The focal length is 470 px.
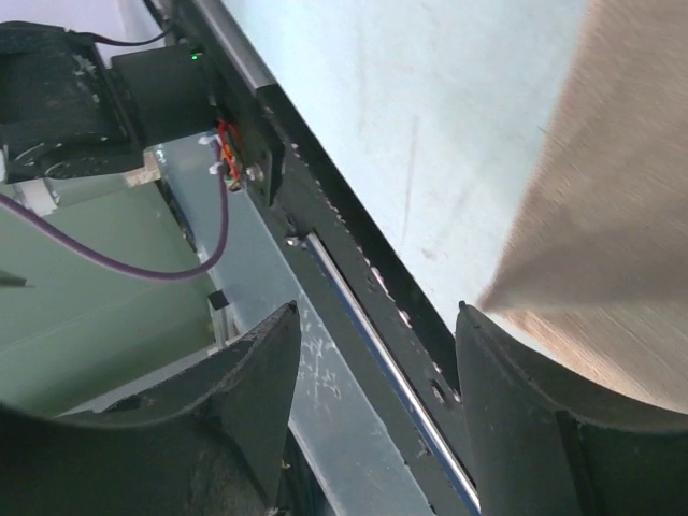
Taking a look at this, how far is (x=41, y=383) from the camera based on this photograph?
1652 mm

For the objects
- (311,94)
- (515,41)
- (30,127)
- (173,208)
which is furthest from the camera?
(173,208)

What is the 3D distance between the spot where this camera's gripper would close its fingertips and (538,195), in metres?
0.062

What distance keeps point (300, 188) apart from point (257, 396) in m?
0.218

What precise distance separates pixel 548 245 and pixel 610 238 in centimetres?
2.2

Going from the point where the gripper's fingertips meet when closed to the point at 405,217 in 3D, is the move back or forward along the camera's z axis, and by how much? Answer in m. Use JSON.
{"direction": "forward", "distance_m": 0.060}

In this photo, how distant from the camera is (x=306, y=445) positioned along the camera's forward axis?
661mm

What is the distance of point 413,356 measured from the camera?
10.07 inches

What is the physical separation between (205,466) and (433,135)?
0.138 meters

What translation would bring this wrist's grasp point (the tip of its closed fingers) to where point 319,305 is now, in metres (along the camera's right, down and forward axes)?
(-0.028, 0.019, 0.202)

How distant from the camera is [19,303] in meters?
1.371

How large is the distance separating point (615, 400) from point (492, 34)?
105 millimetres

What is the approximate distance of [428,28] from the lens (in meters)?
0.152

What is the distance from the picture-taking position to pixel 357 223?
0.261 meters

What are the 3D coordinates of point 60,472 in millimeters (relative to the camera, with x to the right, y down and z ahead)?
(-26, 20, 45)

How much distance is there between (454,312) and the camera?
0.205m

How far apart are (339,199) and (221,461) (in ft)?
0.670

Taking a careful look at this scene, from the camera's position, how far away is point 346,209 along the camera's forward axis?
0.265 metres

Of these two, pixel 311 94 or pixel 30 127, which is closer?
pixel 311 94

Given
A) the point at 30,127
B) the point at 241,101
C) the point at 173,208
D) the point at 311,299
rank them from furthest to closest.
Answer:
the point at 173,208 > the point at 311,299 > the point at 241,101 > the point at 30,127

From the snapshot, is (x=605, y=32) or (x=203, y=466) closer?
(x=203, y=466)

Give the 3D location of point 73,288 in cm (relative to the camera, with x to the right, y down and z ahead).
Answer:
(-79.1, 9.0, 142.6)

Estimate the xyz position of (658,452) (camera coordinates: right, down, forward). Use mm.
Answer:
(31, 19, 42)

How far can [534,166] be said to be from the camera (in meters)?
0.135

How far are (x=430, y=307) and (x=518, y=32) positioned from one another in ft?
0.465

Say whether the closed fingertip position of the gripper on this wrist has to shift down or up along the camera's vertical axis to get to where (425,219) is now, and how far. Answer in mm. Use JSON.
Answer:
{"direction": "up", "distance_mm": 33}

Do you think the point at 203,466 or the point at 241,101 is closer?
the point at 203,466
